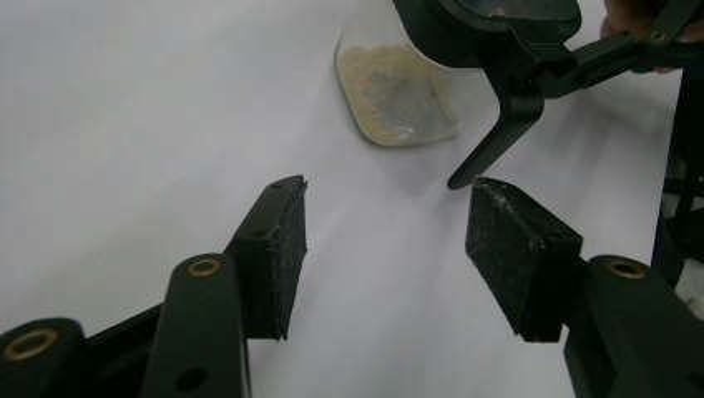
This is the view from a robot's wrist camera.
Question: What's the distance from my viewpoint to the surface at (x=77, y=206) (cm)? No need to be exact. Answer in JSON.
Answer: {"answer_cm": 14}

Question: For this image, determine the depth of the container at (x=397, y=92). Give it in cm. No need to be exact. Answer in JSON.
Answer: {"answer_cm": 20}

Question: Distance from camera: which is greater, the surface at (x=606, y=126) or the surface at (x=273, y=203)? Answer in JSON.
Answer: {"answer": "surface at (x=606, y=126)"}

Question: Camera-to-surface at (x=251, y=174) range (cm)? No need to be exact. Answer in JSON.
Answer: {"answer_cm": 17}

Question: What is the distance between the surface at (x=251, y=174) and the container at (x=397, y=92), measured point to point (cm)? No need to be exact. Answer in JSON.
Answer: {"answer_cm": 9}

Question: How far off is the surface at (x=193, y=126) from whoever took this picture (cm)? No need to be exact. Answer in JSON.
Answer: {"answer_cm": 17}

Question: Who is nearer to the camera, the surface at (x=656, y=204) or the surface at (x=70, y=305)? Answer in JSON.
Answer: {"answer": "surface at (x=70, y=305)"}

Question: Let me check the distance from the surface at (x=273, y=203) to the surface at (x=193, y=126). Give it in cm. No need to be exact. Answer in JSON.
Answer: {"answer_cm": 10}

